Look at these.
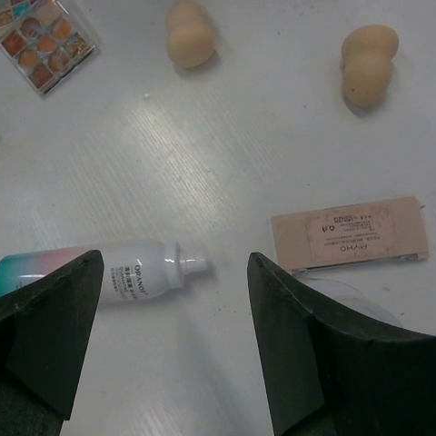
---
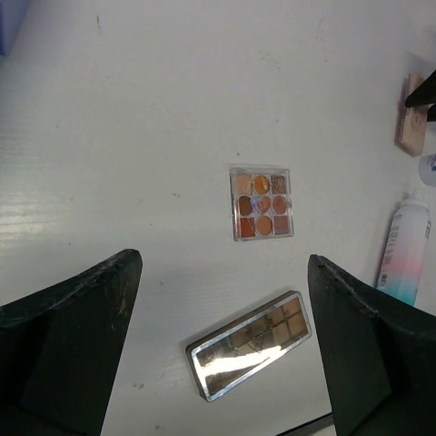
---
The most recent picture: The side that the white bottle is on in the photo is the right.
